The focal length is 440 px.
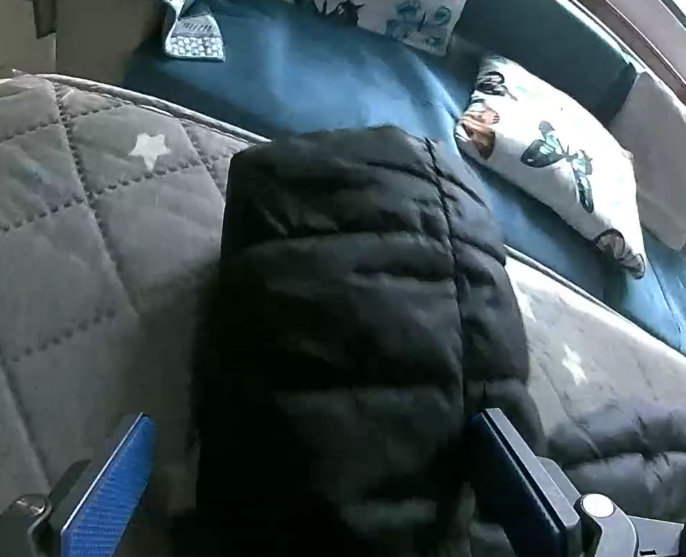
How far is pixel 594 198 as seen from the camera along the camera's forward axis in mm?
901

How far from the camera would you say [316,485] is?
110 millimetres

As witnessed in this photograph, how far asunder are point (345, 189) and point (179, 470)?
118mm

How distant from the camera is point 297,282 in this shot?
0.431 ft

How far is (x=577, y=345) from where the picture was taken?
10.69 inches

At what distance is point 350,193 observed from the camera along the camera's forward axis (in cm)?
14.5

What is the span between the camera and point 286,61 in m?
0.81

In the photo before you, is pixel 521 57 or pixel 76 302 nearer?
pixel 76 302

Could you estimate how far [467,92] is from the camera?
1056 millimetres

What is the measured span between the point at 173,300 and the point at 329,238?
0.08 m

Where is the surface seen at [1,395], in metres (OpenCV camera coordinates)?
(-0.130, 0.044, 0.128)

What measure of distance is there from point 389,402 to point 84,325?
0.12m

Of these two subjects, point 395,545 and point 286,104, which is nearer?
point 395,545

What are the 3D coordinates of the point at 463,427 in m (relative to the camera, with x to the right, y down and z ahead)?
(0.035, 0.043, 0.119)

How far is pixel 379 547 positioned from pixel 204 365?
9.9cm

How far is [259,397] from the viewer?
12.5cm

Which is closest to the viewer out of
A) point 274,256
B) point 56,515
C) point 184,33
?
point 56,515

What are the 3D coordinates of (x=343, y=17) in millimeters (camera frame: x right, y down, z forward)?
(12, -664, 982)

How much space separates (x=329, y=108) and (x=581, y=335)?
2.101 feet

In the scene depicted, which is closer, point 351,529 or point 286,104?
point 351,529

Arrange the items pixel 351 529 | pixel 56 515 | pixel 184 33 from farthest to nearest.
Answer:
1. pixel 184 33
2. pixel 351 529
3. pixel 56 515

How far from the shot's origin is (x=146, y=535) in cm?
12.8

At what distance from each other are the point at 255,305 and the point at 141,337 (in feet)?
0.21
